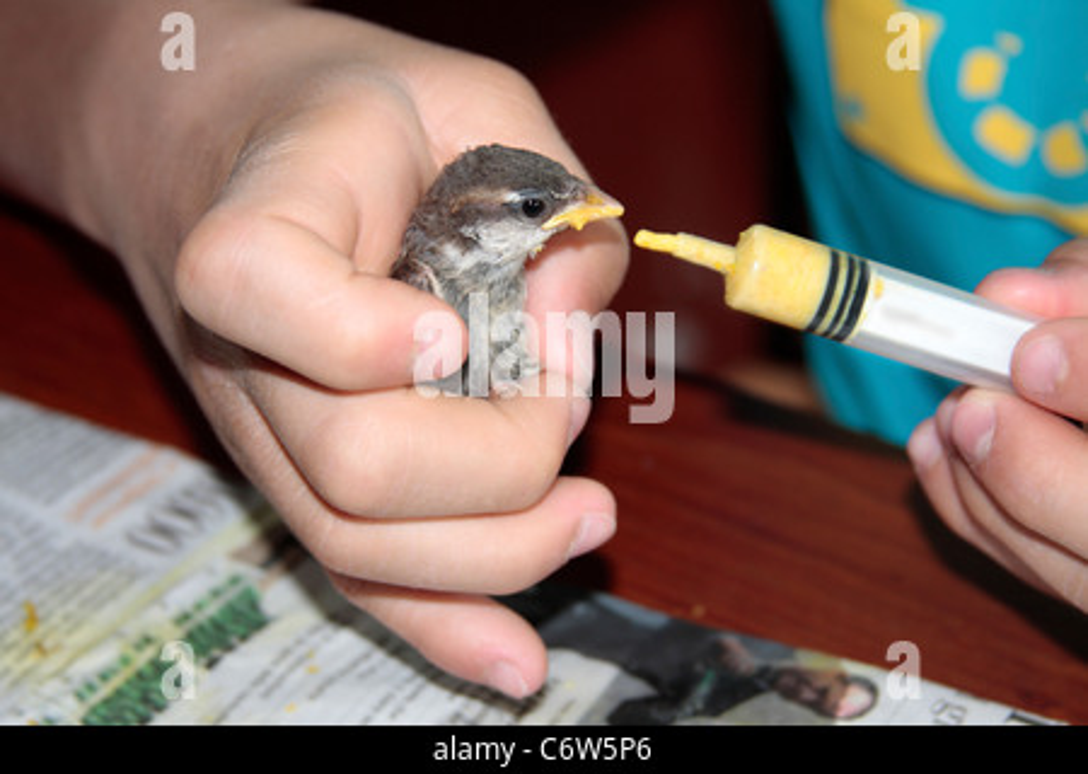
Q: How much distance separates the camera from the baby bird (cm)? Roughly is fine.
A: Its depth is about 32 cm.
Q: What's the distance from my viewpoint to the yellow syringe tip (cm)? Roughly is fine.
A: 28 cm, roughly.
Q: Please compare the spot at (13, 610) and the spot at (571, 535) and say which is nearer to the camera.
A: the spot at (571, 535)
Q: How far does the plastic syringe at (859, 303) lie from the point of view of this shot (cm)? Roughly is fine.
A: Estimated at 29 cm.
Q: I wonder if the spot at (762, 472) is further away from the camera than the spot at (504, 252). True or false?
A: True
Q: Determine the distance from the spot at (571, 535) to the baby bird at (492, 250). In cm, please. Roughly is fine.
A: Straight line: 6 cm.
